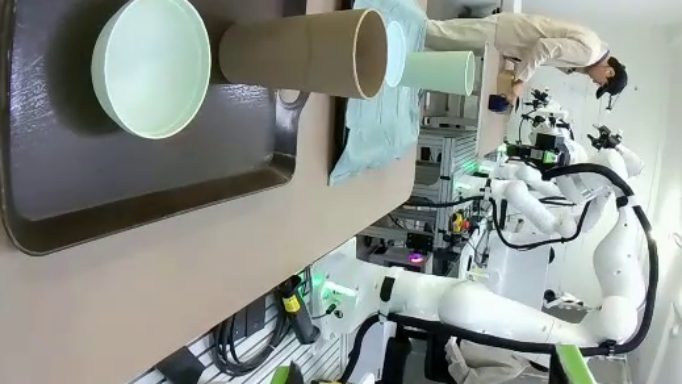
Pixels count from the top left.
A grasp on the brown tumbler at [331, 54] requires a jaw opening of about 3 inches.
